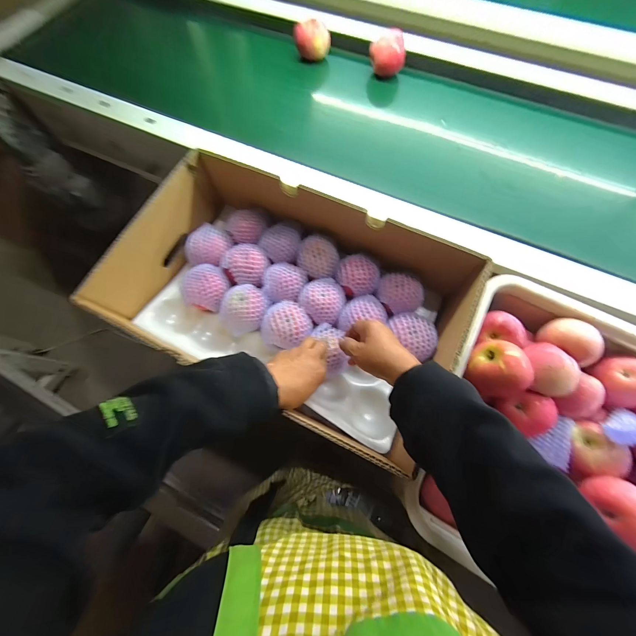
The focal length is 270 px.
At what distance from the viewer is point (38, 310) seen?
5.083 ft

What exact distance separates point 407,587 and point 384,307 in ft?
1.127

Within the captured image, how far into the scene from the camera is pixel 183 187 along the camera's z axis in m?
0.448

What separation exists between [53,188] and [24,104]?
0.176 meters

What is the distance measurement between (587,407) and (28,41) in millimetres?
1245

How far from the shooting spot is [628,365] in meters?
0.358

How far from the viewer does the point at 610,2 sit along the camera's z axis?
3.054 ft

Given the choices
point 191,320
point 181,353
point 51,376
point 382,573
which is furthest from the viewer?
point 51,376

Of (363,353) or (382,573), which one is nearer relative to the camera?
(382,573)

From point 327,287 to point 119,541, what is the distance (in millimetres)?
753

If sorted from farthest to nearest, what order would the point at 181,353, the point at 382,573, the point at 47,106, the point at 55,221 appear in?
the point at 55,221 > the point at 47,106 > the point at 181,353 > the point at 382,573

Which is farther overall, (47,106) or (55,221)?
(55,221)

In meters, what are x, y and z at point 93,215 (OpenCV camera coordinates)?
(-0.672, -0.307, 0.817)

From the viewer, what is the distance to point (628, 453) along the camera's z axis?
334mm

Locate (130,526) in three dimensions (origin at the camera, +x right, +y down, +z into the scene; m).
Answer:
(-0.447, 0.495, 0.649)

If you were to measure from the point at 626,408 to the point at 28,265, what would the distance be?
2296 millimetres

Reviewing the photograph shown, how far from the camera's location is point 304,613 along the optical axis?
0.520 ft

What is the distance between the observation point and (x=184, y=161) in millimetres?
431

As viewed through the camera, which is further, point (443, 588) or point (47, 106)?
point (47, 106)

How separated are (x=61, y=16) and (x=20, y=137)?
0.963 feet

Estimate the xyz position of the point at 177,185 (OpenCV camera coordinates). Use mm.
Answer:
(-224, -212, 438)

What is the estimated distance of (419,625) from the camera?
13.4 centimetres

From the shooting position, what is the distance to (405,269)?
0.484m
